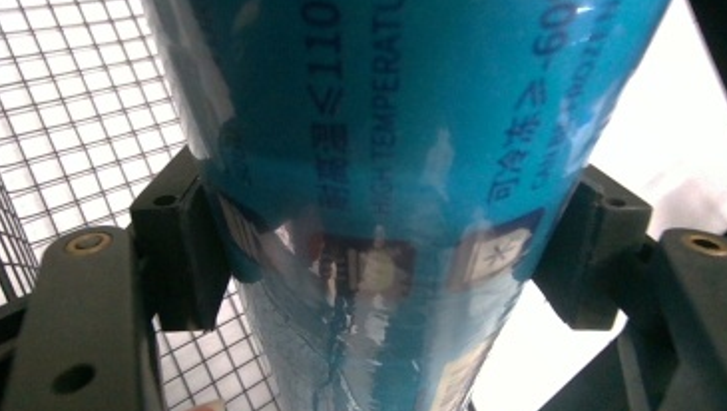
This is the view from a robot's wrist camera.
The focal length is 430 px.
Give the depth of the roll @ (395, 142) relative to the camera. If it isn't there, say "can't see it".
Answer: roughly 0.050 m
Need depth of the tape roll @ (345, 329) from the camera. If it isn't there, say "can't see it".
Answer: can't see it
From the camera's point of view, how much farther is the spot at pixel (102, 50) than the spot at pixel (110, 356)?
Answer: roughly 0.175 m
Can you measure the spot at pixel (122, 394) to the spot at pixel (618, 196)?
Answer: roughly 0.083 m
